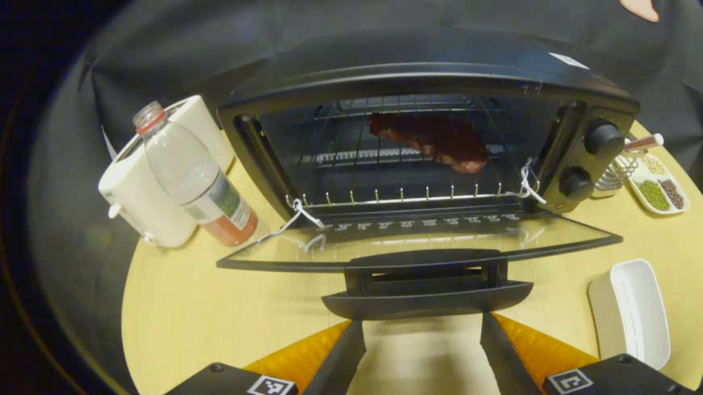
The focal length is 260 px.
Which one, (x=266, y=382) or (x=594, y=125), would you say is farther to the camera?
(x=594, y=125)

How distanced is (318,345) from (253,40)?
0.58m

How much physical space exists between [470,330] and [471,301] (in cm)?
10.6

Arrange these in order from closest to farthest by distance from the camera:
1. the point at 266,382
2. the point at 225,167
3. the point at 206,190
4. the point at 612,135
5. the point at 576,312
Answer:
1. the point at 266,382
2. the point at 612,135
3. the point at 576,312
4. the point at 206,190
5. the point at 225,167

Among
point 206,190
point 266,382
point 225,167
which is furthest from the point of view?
point 225,167

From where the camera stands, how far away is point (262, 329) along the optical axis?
0.729 feet

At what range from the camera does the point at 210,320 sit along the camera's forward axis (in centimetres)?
23.9

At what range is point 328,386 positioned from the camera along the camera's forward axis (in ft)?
0.26

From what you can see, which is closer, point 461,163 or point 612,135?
point 612,135

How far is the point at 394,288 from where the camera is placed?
0.13 metres

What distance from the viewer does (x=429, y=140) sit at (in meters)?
0.24

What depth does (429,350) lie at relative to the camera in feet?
0.58

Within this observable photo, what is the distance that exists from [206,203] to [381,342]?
0.750 ft

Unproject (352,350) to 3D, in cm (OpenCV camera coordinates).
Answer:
(-0.5, 9.2, 11.7)

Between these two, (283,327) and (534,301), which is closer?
(534,301)

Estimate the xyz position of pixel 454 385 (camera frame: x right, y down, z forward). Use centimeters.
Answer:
(7.2, 17.9, 14.8)

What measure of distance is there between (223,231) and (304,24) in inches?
17.14

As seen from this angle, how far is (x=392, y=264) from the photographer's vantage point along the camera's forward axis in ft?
0.44

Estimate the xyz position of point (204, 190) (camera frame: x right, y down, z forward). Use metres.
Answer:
(-0.157, -0.010, 0.242)

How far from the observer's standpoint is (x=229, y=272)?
278 mm

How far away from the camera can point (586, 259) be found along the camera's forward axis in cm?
18.1

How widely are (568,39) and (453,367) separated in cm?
68.0

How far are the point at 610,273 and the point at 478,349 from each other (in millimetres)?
145
